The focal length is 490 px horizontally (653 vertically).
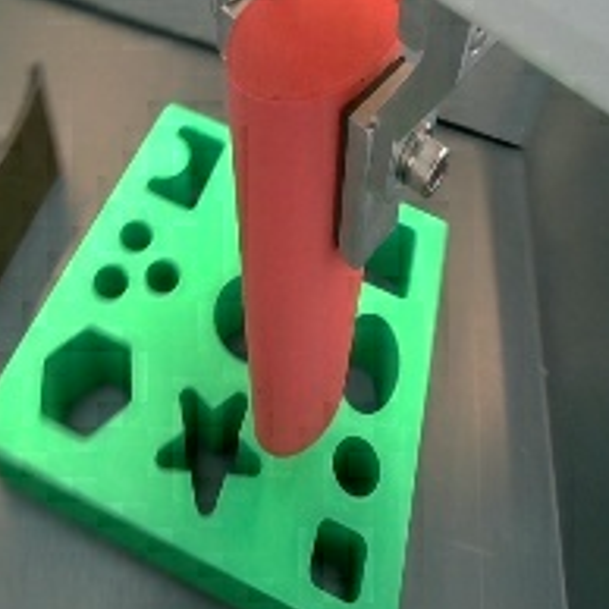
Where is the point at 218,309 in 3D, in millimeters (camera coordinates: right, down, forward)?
(-56, 2, 317)

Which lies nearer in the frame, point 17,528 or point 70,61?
point 17,528

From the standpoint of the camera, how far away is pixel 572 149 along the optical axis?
1.408 feet

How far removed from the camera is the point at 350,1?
12.9cm

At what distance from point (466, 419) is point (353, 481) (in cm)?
10.0

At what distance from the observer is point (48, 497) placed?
0.270 meters

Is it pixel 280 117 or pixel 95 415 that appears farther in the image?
pixel 95 415

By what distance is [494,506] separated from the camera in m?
0.332

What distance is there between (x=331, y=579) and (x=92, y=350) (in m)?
0.176

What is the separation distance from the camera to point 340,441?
0.280 meters

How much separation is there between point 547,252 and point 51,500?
39.6 centimetres

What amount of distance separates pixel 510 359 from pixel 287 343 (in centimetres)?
26.0

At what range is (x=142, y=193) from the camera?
1.106ft

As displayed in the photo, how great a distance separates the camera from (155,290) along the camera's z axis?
324 mm

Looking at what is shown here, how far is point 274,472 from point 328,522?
34 millimetres

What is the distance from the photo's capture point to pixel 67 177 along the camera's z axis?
399 millimetres

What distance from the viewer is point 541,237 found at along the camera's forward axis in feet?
1.423

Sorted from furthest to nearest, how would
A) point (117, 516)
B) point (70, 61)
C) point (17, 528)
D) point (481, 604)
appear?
point (70, 61), point (481, 604), point (17, 528), point (117, 516)

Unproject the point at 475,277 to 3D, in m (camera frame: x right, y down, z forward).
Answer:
(0.145, -0.017, 0.419)

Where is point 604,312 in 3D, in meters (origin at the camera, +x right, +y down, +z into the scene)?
(0.211, 0.004, 0.350)

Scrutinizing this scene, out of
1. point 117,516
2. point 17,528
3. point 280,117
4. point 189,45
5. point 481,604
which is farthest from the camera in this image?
point 189,45

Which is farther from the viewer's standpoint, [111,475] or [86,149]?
[86,149]

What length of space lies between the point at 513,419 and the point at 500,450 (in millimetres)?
24
